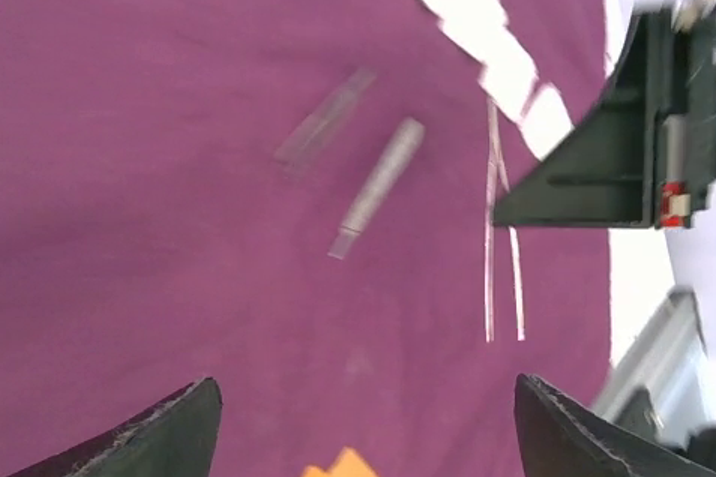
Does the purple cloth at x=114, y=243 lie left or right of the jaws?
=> Hmm, left.
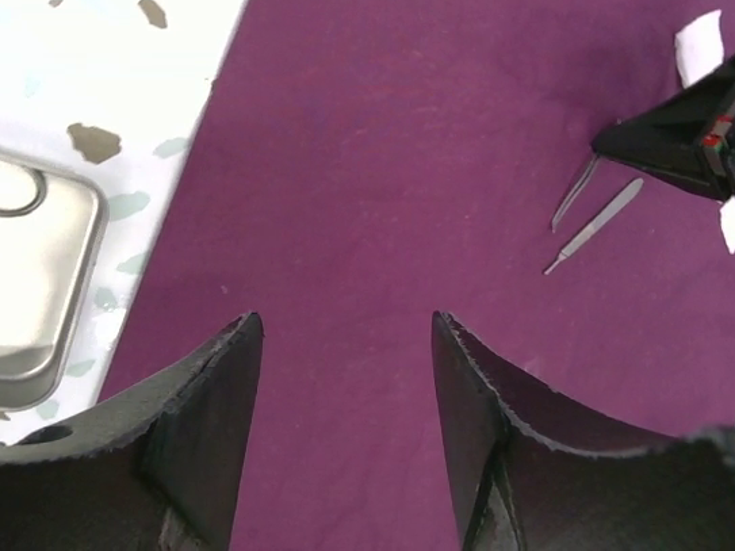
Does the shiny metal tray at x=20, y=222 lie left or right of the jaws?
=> Hmm, left.
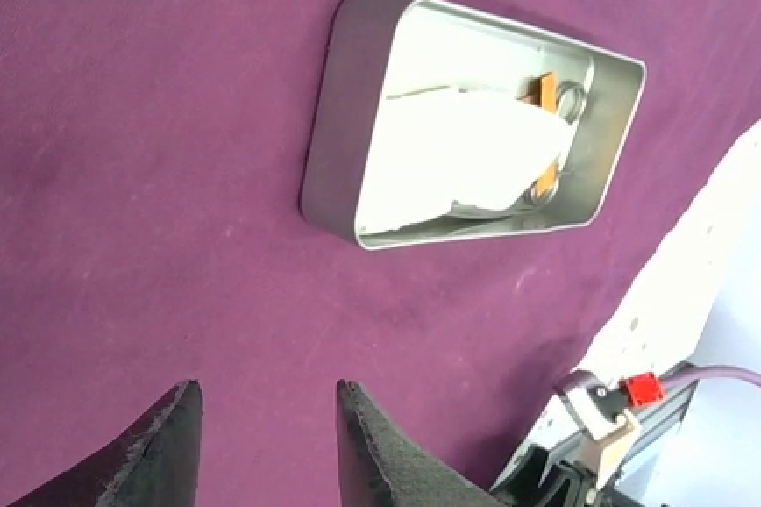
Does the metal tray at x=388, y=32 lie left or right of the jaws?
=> Hmm, right.
